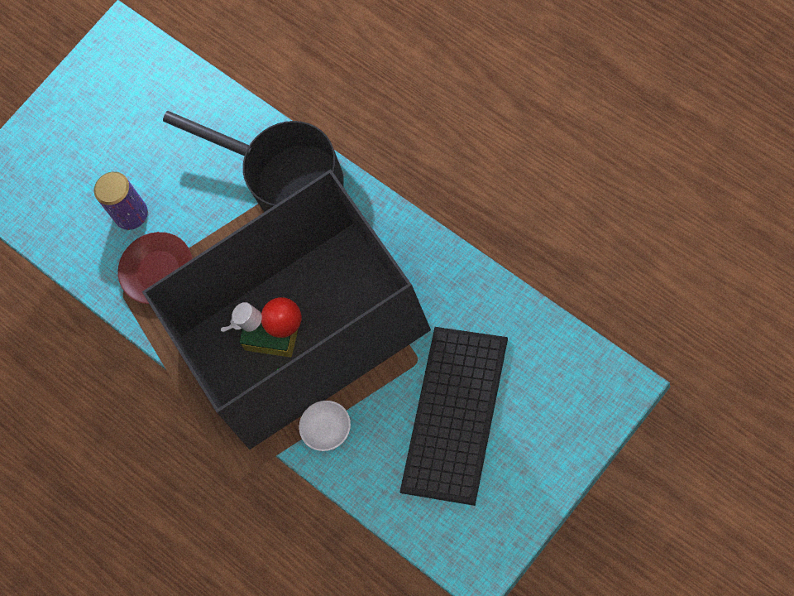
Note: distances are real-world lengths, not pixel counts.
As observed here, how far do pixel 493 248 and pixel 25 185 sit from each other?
1088mm

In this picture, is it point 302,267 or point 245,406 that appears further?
point 302,267

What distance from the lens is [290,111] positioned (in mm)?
4019

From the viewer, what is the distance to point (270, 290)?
10.088ft

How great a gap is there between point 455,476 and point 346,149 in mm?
1274

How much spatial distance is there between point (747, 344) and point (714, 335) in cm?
7.2

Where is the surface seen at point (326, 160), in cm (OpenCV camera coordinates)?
(-13.1, -25.4, 315.0)

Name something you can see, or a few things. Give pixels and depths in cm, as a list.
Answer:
- can (121, 200): 306.0 cm
- cylinder (246, 316): 292.9 cm

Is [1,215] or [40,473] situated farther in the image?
[40,473]

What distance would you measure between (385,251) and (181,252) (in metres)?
0.475

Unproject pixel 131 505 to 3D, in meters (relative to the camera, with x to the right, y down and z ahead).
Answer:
(-0.582, 0.453, 3.732)

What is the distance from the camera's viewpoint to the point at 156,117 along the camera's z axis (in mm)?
3247

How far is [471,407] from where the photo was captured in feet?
9.579

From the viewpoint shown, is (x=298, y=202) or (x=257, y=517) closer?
(x=298, y=202)

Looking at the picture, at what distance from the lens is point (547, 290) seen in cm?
375.3

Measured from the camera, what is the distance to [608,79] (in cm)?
391.3

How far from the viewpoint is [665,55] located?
3.912m

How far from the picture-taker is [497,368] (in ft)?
9.647
